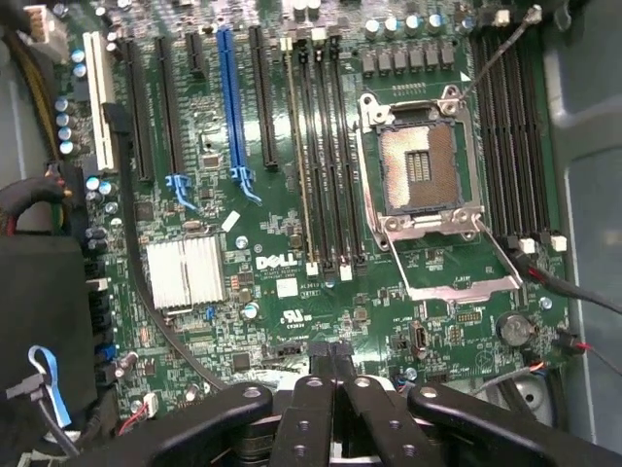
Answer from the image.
From the lens, pixel (610, 196) is about 21.4 cm away.
Between pixel (347, 172) and pixel (506, 344), the distance is 15.6 cm.
Between pixel (91, 432) and pixel (506, 344), the more distant from the lens is pixel (506, 344).
In this image, the depth of pixel (88, 97) is roughly 24.4 cm.
